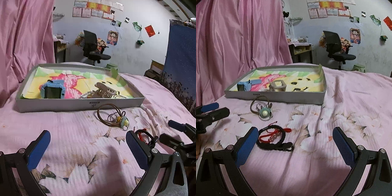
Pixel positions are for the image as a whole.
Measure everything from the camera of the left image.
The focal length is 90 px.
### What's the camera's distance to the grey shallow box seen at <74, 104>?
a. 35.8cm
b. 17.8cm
b.

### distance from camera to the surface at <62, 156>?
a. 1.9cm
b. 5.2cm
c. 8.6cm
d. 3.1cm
c.

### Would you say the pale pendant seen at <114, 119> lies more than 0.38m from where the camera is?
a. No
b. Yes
a.

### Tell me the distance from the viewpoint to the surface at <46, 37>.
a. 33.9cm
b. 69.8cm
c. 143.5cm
b.

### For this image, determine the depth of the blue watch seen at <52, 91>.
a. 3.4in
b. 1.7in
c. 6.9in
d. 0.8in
c.

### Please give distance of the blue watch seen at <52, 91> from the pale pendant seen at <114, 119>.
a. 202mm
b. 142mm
b.

